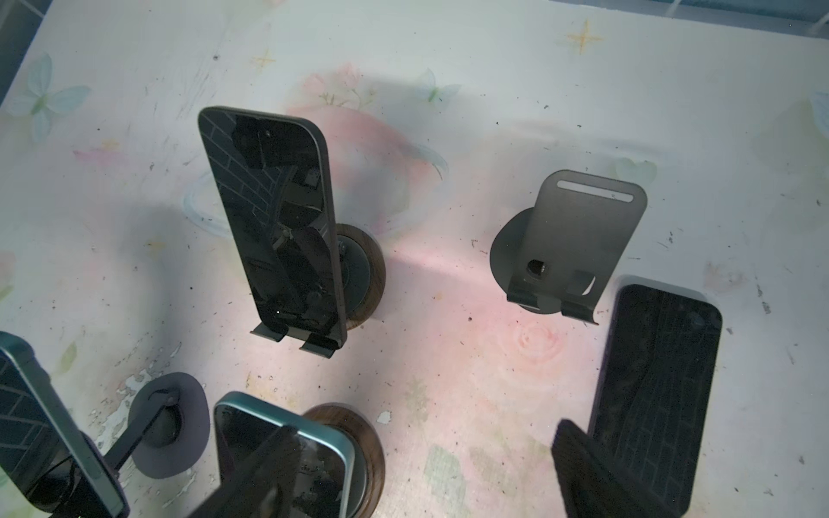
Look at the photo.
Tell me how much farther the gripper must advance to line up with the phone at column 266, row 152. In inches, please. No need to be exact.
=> 4 inches more.
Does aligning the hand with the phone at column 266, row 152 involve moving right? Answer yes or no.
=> No.
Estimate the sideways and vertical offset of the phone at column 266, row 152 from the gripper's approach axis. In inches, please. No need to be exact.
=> Shift 3 inches left and 3 inches up.
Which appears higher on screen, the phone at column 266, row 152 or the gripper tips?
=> In the photo, the phone at column 266, row 152 appears higher than the gripper tips.
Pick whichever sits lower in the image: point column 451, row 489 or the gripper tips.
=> Point column 451, row 489 is lower in the image.
